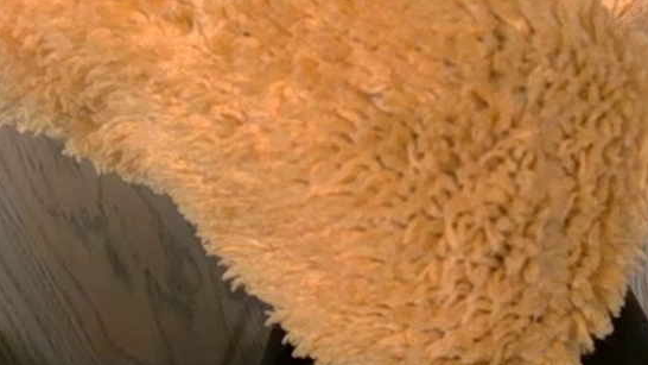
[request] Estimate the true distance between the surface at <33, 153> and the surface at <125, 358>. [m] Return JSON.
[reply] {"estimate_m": 0.157}
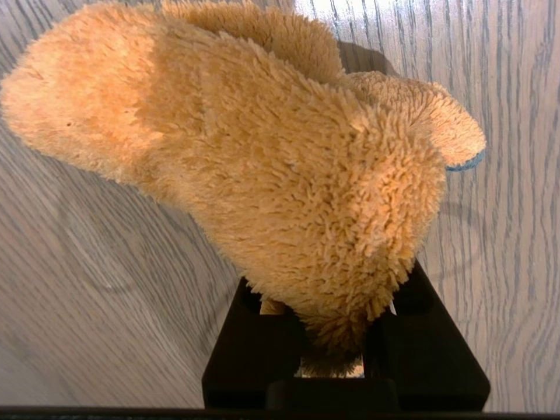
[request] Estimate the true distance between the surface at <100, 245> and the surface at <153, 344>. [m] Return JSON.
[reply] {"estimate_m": 0.103}
